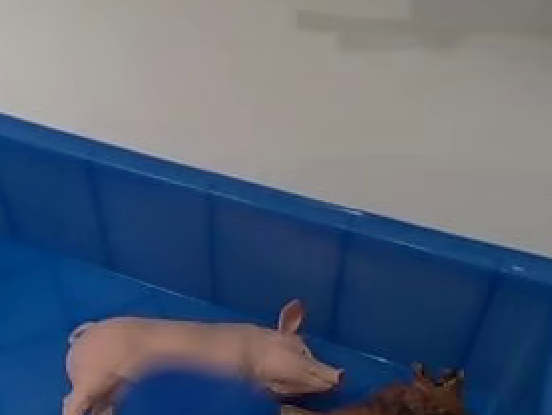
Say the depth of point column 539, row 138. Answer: Estimated at 381 millimeters.
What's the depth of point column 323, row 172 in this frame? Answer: It's about 362 millimeters away.
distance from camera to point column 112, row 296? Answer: 311 millimeters, roughly.
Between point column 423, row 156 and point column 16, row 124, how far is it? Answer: I'd say 184 millimeters.
